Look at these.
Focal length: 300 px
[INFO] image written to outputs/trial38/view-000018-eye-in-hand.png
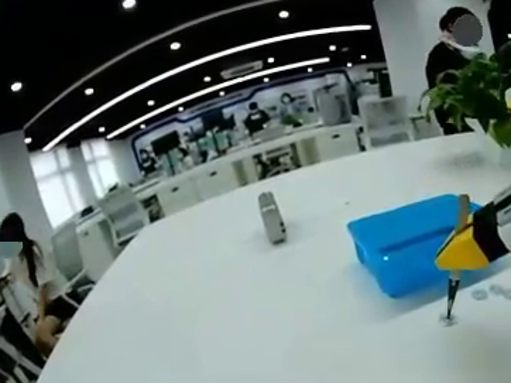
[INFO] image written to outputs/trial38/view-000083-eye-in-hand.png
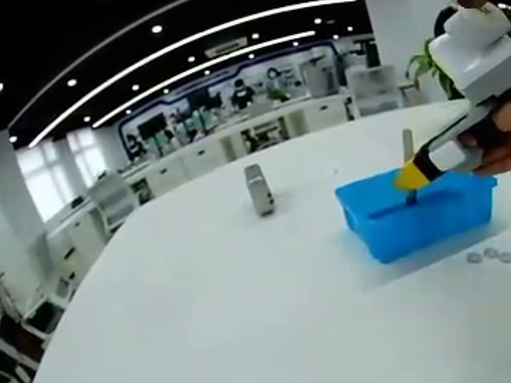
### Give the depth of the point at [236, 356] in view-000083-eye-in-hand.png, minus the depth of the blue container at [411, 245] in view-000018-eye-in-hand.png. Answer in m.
-0.1

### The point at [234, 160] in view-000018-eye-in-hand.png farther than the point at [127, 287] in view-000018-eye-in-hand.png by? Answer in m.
2.3

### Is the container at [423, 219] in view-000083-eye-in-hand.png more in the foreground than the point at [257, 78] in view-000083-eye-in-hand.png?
yep

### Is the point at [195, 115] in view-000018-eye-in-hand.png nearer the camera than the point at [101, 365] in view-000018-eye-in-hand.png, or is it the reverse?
point at [101, 365] in view-000018-eye-in-hand.png

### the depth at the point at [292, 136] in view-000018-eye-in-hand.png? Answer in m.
3.0

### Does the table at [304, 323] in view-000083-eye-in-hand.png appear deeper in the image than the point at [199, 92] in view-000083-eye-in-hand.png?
nope

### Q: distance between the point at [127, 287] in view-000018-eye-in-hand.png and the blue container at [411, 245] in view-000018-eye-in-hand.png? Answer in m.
0.6

